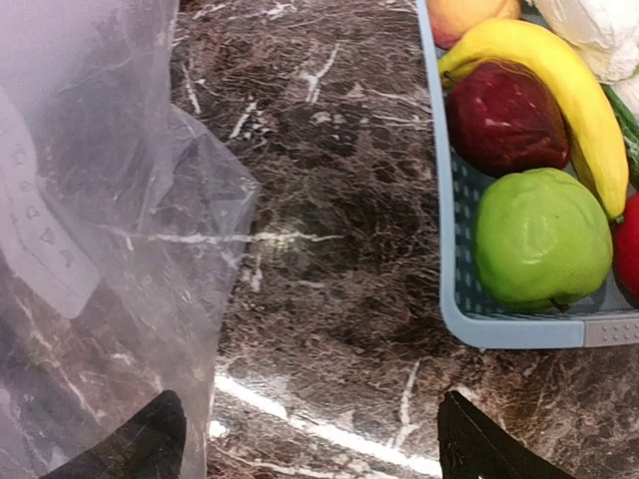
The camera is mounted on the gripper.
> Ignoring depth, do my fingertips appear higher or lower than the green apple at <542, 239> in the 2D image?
lower
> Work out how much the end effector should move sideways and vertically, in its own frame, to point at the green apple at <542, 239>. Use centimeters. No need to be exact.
10 cm to the right, 3 cm up
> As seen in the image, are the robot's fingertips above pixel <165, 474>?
yes
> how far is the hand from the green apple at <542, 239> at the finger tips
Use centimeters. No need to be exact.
12 cm
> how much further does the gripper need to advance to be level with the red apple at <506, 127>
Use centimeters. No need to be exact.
10 cm
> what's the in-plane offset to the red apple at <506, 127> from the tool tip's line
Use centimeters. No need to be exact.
10 cm to the right, 7 cm up
